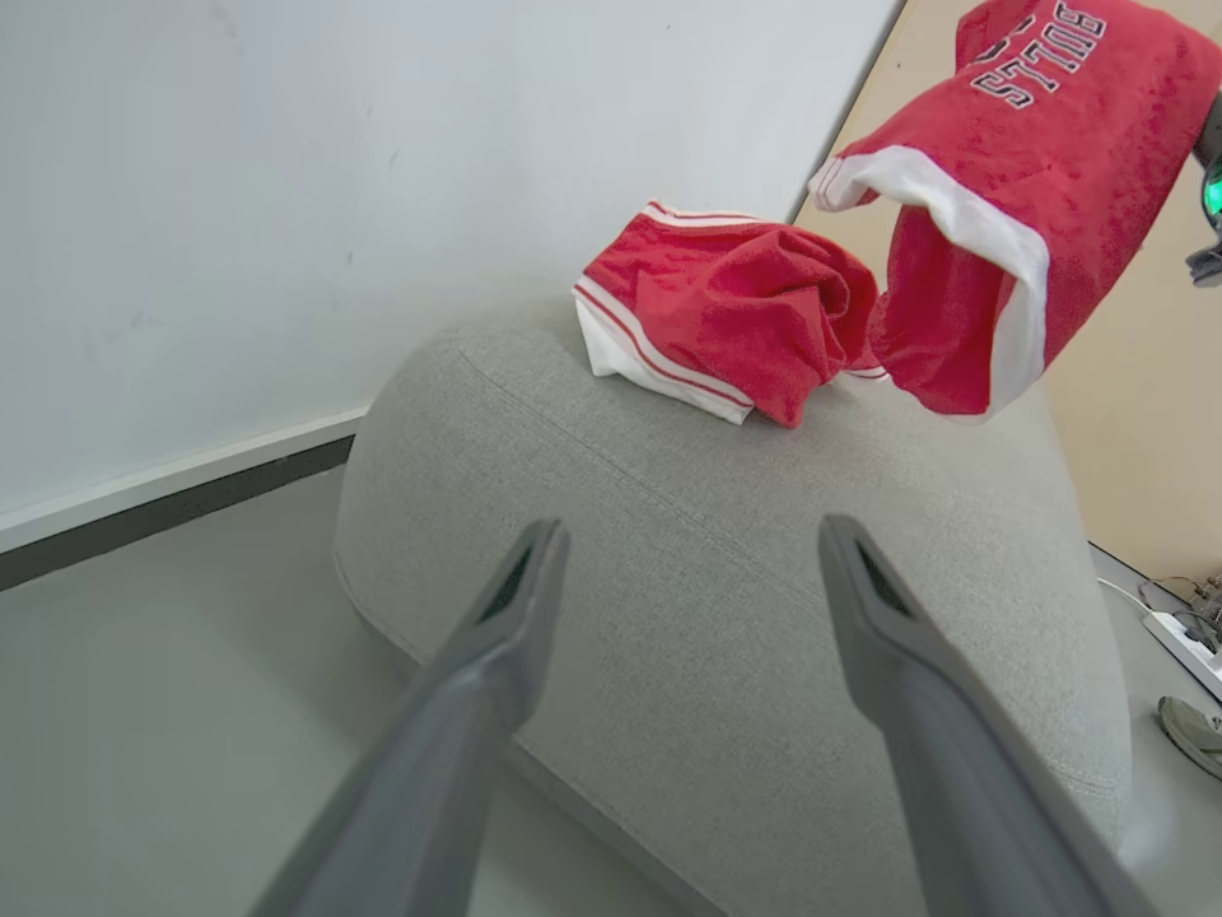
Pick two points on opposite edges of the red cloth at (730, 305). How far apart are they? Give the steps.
Actual size ≈ 13.5 cm
Endpoints: (705, 408), (752, 217)
Size in pixels = √((752 − 705)² + (408 − 217)²) = 197 px
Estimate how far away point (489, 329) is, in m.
0.420
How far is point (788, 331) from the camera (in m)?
0.381
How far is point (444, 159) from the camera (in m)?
0.602
